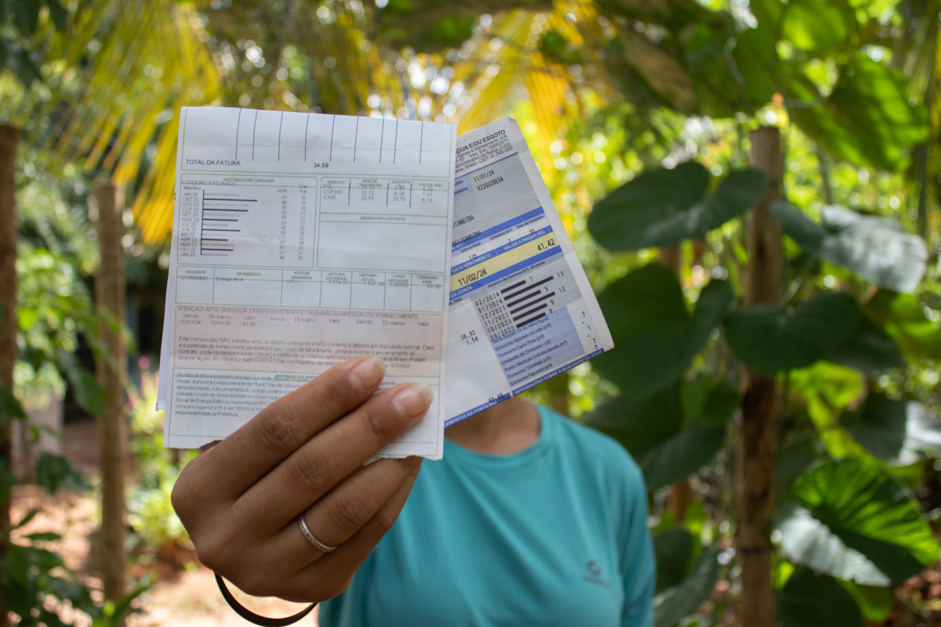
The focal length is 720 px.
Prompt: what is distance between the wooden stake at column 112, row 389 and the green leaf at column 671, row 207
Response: around 5.5 feet

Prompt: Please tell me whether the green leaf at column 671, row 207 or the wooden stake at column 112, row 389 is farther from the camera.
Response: the wooden stake

